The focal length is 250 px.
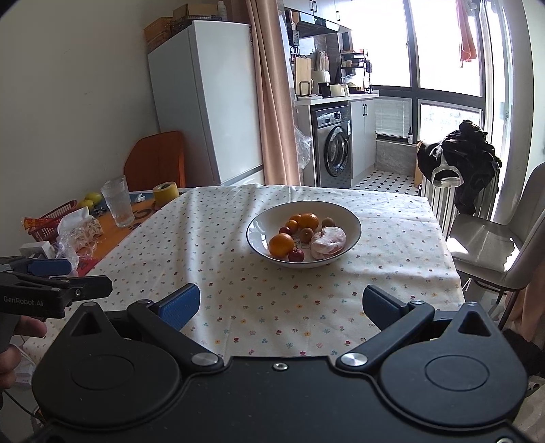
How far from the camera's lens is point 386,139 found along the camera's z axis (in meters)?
2.703

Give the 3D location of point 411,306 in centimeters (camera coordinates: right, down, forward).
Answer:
(5.1, 3.2, 8.6)

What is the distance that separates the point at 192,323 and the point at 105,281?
6.99 inches

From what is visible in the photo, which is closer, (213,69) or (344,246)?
(344,246)

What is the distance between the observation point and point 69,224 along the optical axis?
0.537 meters

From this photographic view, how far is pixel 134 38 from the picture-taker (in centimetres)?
105.6

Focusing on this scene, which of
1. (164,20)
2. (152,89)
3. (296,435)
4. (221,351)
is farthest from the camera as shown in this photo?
(152,89)

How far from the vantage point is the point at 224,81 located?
1113 mm

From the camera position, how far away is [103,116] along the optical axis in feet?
3.633

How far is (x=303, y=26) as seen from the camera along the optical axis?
160.0 centimetres

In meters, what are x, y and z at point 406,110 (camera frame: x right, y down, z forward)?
(1.431, -1.298, 2.427)

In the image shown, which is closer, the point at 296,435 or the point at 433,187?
the point at 296,435

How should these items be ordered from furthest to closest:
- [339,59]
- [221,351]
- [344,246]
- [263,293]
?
1. [339,59]
2. [344,246]
3. [263,293]
4. [221,351]

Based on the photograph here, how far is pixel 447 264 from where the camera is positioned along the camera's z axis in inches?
14.56

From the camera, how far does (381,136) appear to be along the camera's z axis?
2.730 meters

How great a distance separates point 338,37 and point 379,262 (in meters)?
3.045

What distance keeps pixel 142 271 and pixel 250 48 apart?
129.2 centimetres

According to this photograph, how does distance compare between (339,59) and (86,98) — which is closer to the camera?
(86,98)

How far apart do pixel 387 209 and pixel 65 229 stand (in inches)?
33.37

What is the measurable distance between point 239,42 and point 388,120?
7.033 feet

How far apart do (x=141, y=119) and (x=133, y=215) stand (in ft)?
3.271

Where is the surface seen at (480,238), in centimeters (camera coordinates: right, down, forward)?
(87.9, 5.9, 85.8)

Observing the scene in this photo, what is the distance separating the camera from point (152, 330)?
6.7 cm
